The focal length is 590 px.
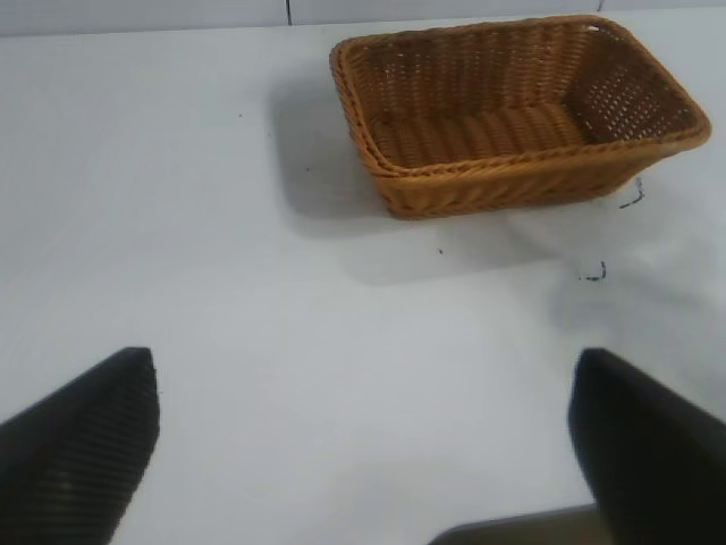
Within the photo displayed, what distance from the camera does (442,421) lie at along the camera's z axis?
0.362m

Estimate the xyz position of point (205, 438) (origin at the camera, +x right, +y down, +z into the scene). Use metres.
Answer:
(-0.097, 0.108, 0.349)

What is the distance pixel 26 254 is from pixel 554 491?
38.8cm

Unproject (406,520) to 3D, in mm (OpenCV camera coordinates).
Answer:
(20, 146, 326)

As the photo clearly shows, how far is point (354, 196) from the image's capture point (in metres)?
0.479

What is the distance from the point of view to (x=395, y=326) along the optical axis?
404 millimetres

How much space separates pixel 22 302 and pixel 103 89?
0.787 ft

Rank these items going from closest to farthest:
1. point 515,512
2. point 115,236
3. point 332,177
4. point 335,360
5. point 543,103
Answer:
point 515,512 → point 335,360 → point 115,236 → point 332,177 → point 543,103

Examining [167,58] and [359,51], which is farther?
[167,58]

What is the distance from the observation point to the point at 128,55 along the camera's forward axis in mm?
585

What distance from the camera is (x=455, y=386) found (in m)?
0.377

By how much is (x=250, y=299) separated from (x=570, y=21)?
361 mm

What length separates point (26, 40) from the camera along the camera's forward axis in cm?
59.4

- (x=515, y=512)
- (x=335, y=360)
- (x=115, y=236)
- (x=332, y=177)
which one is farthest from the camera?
(x=332, y=177)

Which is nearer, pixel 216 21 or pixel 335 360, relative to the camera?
pixel 335 360

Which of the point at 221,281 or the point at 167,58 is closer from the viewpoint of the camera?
the point at 221,281

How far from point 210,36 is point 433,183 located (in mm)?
350

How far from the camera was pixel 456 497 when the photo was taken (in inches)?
13.20

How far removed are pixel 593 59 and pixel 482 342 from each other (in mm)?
289

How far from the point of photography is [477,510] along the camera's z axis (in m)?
0.332

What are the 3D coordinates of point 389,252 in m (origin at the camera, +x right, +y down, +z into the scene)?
(0.015, -0.004, 0.444)

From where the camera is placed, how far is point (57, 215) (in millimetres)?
450

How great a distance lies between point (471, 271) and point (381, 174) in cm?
10.4
